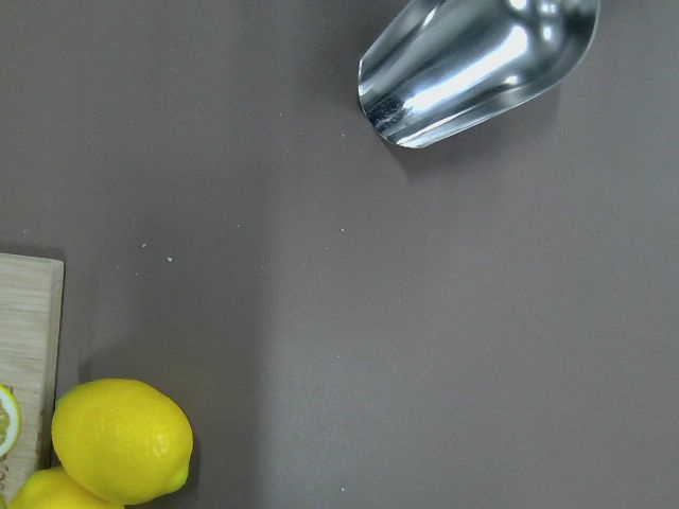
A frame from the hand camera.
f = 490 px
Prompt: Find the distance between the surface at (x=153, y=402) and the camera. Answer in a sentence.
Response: The surface at (x=153, y=402) lies at roughly 304 millimeters from the camera.

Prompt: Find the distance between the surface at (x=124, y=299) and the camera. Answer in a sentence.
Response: The surface at (x=124, y=299) lies at roughly 337 millimeters from the camera.

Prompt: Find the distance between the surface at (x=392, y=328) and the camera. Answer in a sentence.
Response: The surface at (x=392, y=328) lies at roughly 340 millimeters from the camera.

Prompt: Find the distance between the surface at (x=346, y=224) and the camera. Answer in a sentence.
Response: The surface at (x=346, y=224) lies at roughly 335 millimeters from the camera.

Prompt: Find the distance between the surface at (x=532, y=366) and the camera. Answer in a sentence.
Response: The surface at (x=532, y=366) lies at roughly 343 millimeters from the camera.

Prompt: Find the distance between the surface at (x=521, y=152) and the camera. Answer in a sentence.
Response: The surface at (x=521, y=152) lies at roughly 333 millimeters from the camera.

